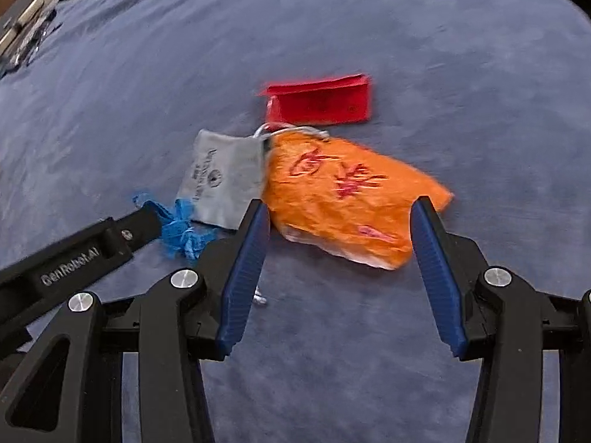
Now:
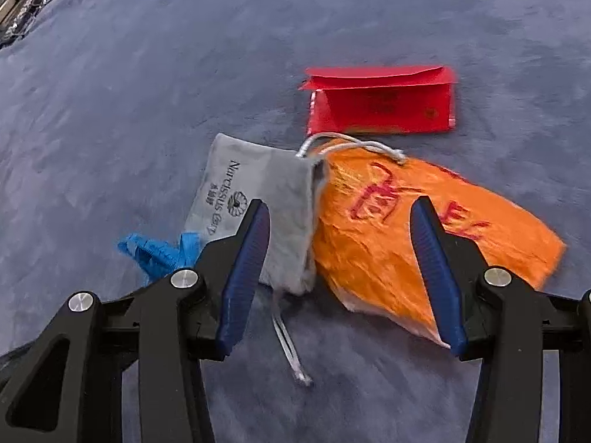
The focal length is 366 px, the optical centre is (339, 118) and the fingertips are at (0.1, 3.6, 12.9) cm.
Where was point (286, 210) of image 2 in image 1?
[246, 173]
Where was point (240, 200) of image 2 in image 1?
[216, 175]
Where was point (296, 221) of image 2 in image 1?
[252, 179]
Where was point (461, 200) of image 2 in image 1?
[368, 163]
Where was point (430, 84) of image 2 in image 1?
[351, 86]
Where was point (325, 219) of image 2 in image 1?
[271, 177]
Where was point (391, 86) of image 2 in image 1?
[323, 89]
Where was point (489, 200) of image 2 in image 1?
[392, 164]
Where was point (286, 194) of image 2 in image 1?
[245, 162]
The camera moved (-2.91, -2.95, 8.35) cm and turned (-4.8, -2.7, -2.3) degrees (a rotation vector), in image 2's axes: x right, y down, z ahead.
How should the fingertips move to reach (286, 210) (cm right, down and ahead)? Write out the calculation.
In image 1: (246, 173)
Lens distortion: small
Corrected for the turn = (246, 173) rotated by (4.8, 2.7, 2.3) degrees = (263, 138)
Disparity in y = 138 − 210 = -72 px
Pixels from centre = 138 − 118 = 20 px
Depth = (focal length × move down − pixels from centre × move ahead) ÷ disparity = (366 × (-2.95) − 20 × 8.35) ÷ (-72) = (-1079.7 − 167) ÷ (-72) = -1246.7 ÷ (-72) = 17.3 cm
Right of the camera = (x − centre x) × depth ÷ focal length = (286 − 339) × 17.3 ÷ 366 = -2.5 cm
Down from the camera = (y − centre y) × depth ÷ focal length = (210 − 118) × 17.3 ÷ 366 = 4.3 cm
Offset = (right, down, depth) − fingertips = (-2.5, 4.3, 17.3) − (0.1, 3.6, 12.9) = (-2.6, 0.7, 4.4) cm
Between the fingers? no
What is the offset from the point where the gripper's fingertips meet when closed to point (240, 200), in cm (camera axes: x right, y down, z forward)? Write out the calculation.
In image 1: (216, 175)
Lens distortion: small
Corrected for the turn = (216, 175) rotated by (4.8, 2.7, 2.3) degrees = (234, 139)
Disparity in y = 139 − 200 = -61 px
Pixels from centre = 139 − 118 = 21 px
Depth = (focal length × move down − pixels from centre × move ahead) ÷ disparity = (366 × (-2.95) − 21 × 8.35) ÷ (-61) = (-1079.7 − 175.35) ÷ (-61) = -1255.05 ÷ (-61) = 20.6 cm
Right of the camera ≈ -5.9 cm
Down from the camera ≈ 4.8 cm
Offset = (right, down, depth) − fingertips = (-5.9, 4.8, 20.6) − (0.1, 3.6, 12.9) = (-6.0, 1.2, 7.7) cm
Between the fingers? no
